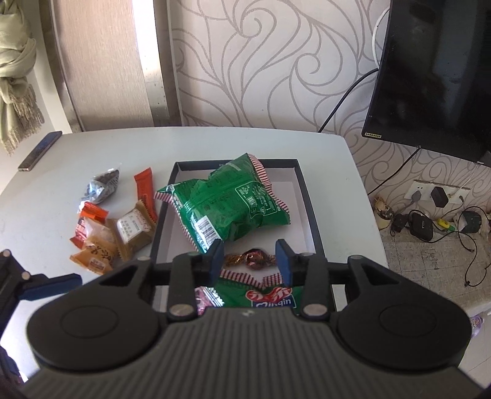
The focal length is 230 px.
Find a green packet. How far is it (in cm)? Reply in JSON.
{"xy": [236, 201], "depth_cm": 21.6}
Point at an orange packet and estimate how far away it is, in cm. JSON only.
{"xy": [144, 180], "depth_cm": 30.7}
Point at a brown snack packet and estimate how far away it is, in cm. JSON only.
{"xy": [133, 230], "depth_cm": 22.8}
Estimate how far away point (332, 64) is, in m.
0.41
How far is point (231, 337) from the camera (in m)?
0.05
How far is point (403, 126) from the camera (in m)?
0.40
